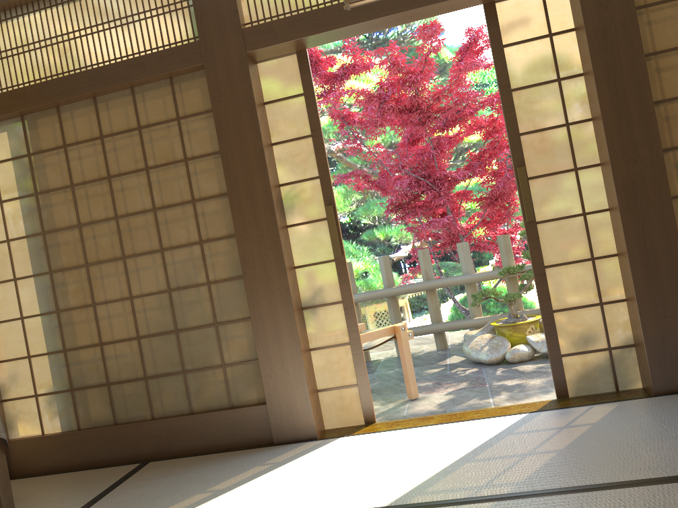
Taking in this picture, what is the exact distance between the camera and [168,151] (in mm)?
3580

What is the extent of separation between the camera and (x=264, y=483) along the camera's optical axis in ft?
9.20

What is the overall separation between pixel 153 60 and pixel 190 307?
1.47 m

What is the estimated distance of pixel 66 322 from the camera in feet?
12.2

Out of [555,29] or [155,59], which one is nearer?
[555,29]

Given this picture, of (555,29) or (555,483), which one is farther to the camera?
(555,29)

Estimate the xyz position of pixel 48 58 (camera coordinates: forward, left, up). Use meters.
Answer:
(3.71, 1.80, 1.22)

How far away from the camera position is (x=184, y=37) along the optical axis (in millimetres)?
3544

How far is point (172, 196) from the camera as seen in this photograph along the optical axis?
3.58 meters

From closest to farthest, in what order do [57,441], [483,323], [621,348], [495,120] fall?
1. [621,348]
2. [57,441]
3. [483,323]
4. [495,120]

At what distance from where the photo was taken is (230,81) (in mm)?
3402

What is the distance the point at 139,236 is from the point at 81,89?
94 cm

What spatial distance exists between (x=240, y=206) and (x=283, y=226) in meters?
0.28

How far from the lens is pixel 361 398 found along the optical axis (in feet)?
11.5

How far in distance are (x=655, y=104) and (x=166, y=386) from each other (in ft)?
10.4

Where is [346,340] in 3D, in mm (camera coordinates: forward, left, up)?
(3527, -44, -513)

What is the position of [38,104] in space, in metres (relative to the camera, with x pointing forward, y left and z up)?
(3.63, 1.83, 0.91)

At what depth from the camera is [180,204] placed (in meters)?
3.57

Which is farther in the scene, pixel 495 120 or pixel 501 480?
pixel 495 120

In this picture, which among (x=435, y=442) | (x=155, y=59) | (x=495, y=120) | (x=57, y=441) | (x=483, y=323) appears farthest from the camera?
(x=495, y=120)

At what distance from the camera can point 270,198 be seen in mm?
3378

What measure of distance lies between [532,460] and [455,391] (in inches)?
70.1

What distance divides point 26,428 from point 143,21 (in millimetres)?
2653
